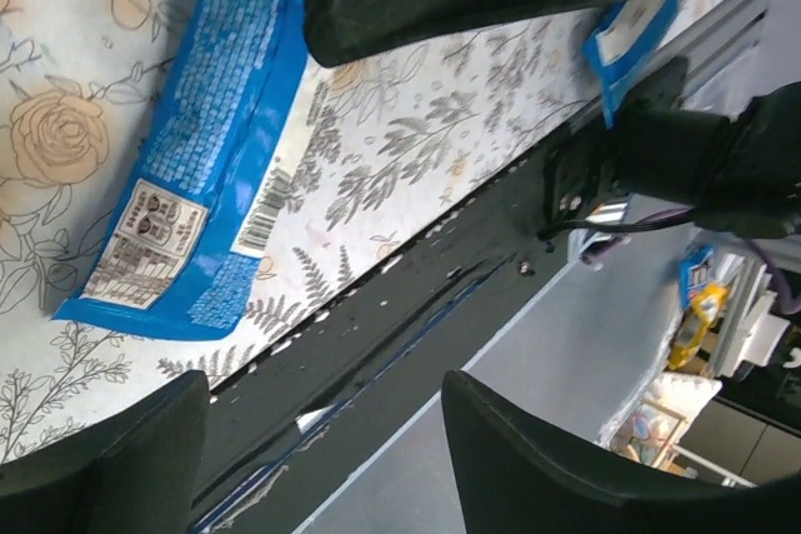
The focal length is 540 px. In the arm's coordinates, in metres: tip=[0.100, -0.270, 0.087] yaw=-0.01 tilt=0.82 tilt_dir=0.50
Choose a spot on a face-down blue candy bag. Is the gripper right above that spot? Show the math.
Face-down blue candy bag: pixel (204, 164)
Where the gripper would land: (211, 298)
Offset right in the picture ≈ 0.001 m
Offset up in the picture ≈ 0.048 m
Picture right, in the arm's axes = (cos(yaw), sin(yaw)) = (cos(-0.01), sin(-0.01)) = (1.000, -0.010)
Picture up, in the arm's axes = (-sin(yaw), cos(yaw)) = (0.010, 1.000)
Move = offset right · picture right + offset up · picture up = 0.001 · (1.000, -0.010) + 0.048 · (0.010, 1.000) = (0.001, 0.048) m
New position = tip + move = (0.100, -0.270) + (0.001, 0.048) = (0.101, -0.222) m
Length of the move = √(0.001² + 0.048²) = 0.048 m
Lined up (within 0.02 m)? 0.048 ≥ 0.02, so no
